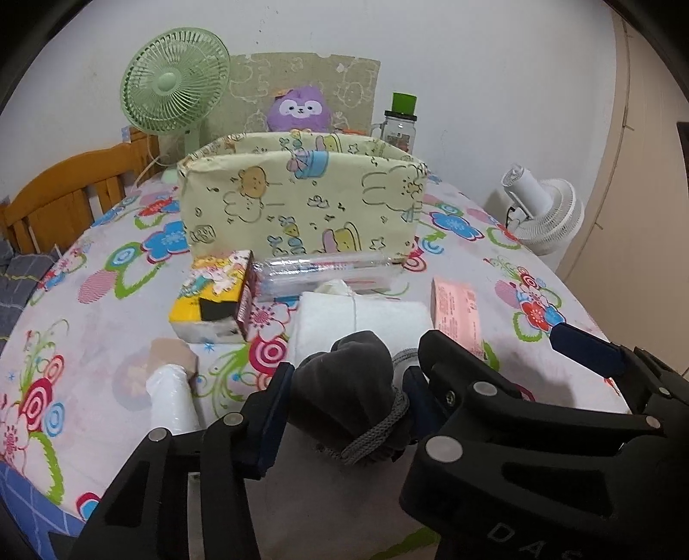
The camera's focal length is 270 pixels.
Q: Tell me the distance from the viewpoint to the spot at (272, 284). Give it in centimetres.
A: 18.4cm.
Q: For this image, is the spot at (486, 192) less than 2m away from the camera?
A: Yes.
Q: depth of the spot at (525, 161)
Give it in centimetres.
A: 67.5cm.
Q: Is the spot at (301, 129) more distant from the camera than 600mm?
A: No.
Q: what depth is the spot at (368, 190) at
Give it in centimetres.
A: 18.6cm.
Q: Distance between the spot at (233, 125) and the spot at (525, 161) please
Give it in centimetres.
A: 92.2cm.
